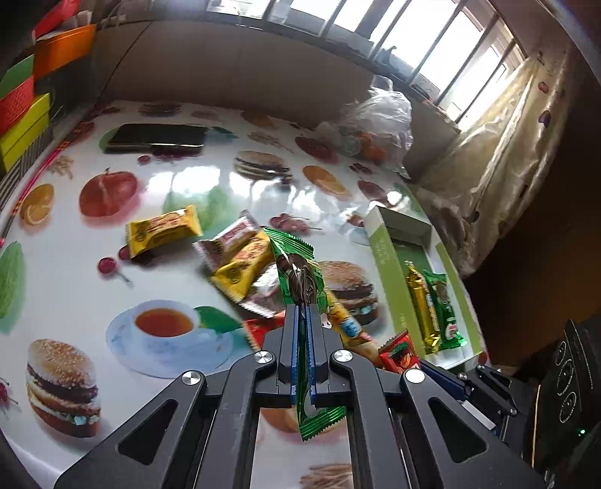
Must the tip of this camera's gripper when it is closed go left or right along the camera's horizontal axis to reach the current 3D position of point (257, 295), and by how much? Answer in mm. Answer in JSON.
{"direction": "left", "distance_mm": 35}

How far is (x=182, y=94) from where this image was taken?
37.6cm

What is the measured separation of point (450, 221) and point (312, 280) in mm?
703

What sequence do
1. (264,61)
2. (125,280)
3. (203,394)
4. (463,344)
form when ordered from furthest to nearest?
(264,61) → (463,344) → (125,280) → (203,394)

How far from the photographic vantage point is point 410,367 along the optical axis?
0.143 metres

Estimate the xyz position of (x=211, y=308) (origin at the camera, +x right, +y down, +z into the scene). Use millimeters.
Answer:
(-76, 48, 187)

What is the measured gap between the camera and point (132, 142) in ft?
0.811

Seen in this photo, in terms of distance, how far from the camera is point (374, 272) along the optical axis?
0.291 m

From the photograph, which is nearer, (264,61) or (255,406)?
(255,406)

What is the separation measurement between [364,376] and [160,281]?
0.605 feet

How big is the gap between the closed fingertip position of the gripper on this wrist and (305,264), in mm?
30

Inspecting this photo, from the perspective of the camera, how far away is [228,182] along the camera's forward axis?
0.931 feet

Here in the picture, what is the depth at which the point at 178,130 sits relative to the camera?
298 mm

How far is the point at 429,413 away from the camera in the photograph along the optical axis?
0.047 meters

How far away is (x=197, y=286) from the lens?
193 millimetres

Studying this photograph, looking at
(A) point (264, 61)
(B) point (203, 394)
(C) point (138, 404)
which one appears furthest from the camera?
(A) point (264, 61)

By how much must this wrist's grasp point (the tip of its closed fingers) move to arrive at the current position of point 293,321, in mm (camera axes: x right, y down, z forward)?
(-2, -3, -28)

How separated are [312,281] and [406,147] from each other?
44.7cm

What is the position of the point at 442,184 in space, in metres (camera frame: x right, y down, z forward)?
(0.516, -0.242, 0.689)

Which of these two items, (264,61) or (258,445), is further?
(264,61)

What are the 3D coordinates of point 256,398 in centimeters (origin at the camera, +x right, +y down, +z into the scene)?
(-1.4, 4.9, 6.6)

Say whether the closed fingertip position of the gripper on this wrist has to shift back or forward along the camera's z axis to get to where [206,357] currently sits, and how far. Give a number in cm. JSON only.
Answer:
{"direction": "forward", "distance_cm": 3.0}

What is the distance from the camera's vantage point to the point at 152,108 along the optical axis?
33.1 cm

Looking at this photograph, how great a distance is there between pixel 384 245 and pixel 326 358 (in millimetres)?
240

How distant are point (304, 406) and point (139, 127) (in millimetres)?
426

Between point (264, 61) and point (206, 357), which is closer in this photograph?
point (206, 357)

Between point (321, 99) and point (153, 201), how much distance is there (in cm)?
46.3
